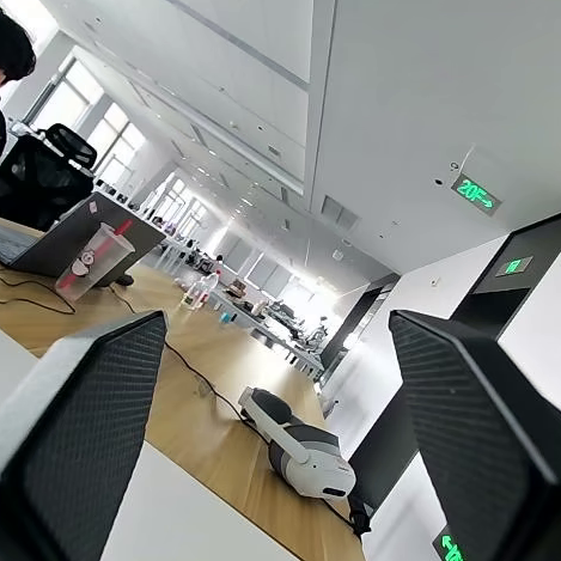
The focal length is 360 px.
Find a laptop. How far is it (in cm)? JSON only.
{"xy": [48, 255], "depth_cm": 76.0}
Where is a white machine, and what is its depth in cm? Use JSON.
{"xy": [305, 456], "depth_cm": 62.0}
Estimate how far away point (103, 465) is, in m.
0.072
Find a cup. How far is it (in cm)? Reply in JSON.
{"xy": [107, 249], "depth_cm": 78.6}
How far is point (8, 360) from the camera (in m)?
0.463
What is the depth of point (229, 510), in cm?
47.2
